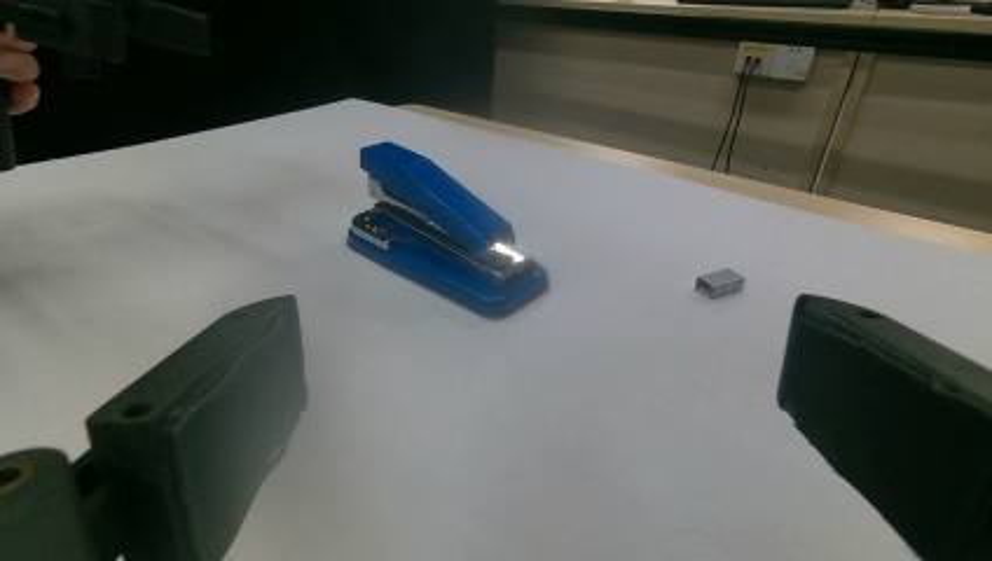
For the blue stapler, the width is 57 mm.
